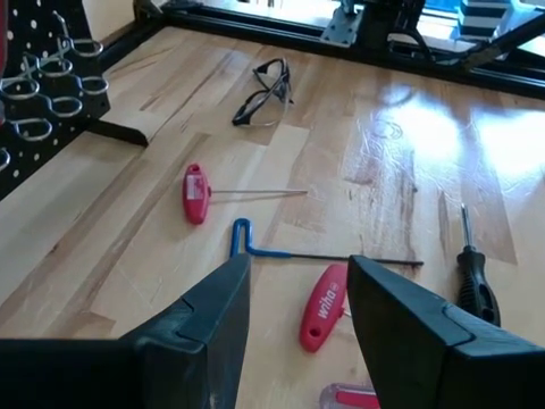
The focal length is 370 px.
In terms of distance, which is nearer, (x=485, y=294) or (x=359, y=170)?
(x=485, y=294)

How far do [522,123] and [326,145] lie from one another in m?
0.295

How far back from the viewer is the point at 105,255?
0.306 m

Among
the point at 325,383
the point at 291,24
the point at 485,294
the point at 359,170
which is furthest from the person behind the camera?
the point at 291,24

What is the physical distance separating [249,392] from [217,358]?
20.2 cm

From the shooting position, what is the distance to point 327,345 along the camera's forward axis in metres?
0.271

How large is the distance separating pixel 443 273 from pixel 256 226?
17.1 cm

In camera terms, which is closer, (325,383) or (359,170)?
(325,383)

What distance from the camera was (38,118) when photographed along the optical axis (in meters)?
0.301

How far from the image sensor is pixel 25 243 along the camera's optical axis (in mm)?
306

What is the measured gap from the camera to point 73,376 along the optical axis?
35 mm

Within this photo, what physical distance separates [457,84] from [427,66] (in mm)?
54

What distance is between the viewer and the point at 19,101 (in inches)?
11.37

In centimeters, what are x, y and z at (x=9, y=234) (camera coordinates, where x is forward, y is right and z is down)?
(31.0, -23.1, 2.6)

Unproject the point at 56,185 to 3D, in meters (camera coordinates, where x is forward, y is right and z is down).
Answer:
(0.356, -0.216, -0.019)

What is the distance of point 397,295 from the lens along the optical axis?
7.7 centimetres

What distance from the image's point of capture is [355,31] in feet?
2.077
